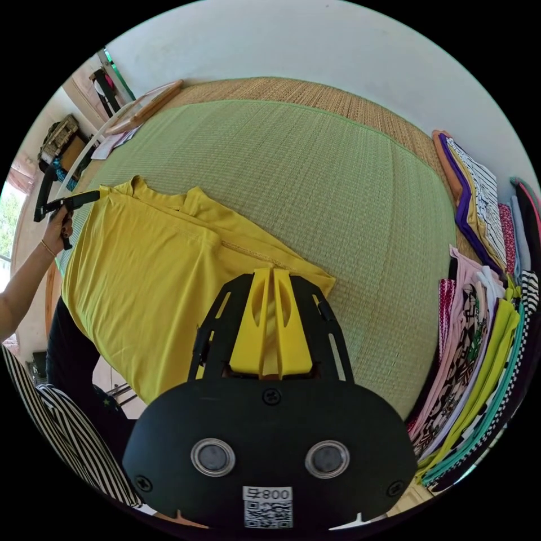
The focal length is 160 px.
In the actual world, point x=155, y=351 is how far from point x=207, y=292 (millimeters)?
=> 144 mm.
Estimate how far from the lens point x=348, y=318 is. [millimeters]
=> 211 mm.
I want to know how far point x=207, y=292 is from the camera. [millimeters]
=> 212 mm.
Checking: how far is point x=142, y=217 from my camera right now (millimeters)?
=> 251 mm.
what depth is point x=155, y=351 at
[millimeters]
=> 202 mm.
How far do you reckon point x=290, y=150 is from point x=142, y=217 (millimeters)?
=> 336 mm.
